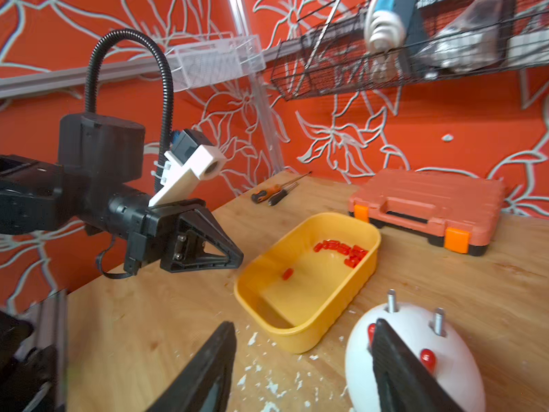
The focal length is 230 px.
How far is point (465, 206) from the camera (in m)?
0.430
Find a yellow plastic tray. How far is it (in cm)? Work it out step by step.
Pixel: (296, 306)
Endpoints: (274, 244), (348, 304)
Apparent size = √((348 − 274)² + (304 − 244)²) = 95 px
Actual size ≈ 16.9 cm
Depth = focal length × actual size / apparent size = 230 × 16.9 / 95 = 40.9 cm
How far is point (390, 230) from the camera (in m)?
0.502
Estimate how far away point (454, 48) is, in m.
0.328
